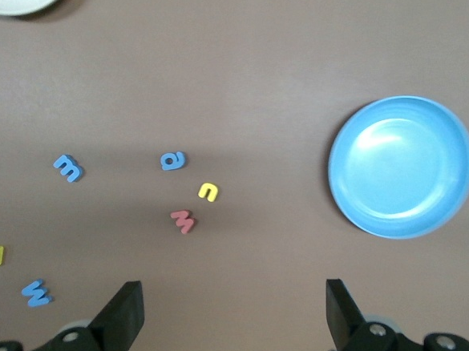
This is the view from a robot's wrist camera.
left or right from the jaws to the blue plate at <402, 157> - right
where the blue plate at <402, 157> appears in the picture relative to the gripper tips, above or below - above
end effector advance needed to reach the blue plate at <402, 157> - 279 millimeters
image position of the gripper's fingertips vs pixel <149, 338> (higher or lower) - higher
